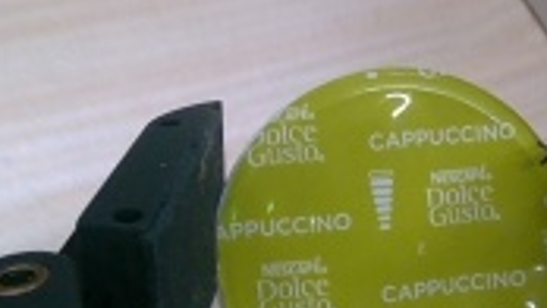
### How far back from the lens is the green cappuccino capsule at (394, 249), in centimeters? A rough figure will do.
9

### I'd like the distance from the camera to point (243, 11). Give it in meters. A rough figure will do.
0.22

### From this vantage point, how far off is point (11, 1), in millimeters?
217

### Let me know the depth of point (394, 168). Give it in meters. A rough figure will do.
0.09

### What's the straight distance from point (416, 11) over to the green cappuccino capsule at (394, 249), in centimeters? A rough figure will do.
15

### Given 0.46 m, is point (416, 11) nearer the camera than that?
Yes

